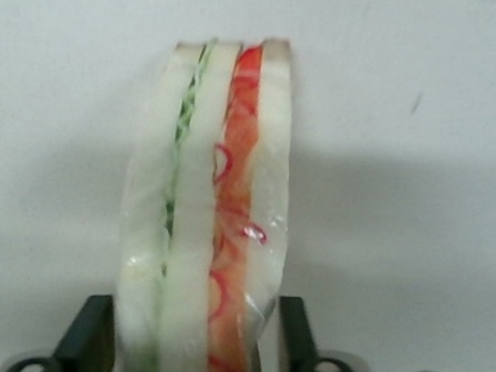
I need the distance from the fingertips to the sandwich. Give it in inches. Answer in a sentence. The gap from the gripper tips to the sandwich is around 1.0 in.
